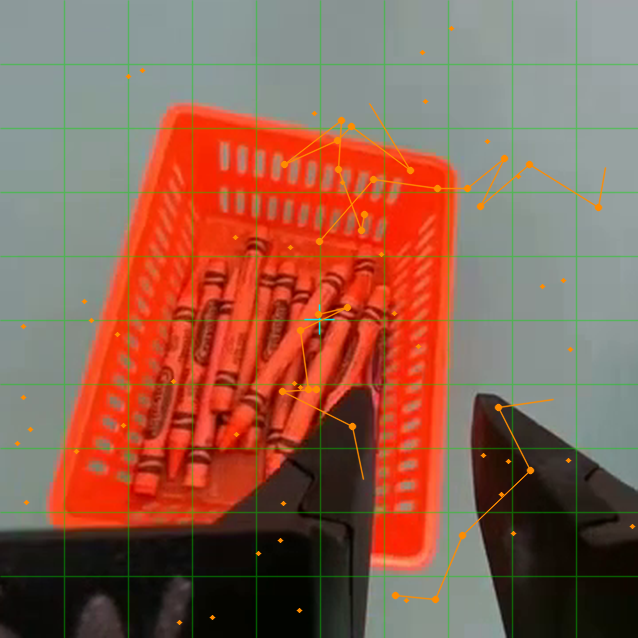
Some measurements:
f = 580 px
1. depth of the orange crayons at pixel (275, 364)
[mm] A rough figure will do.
229mm
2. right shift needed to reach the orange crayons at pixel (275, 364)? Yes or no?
No
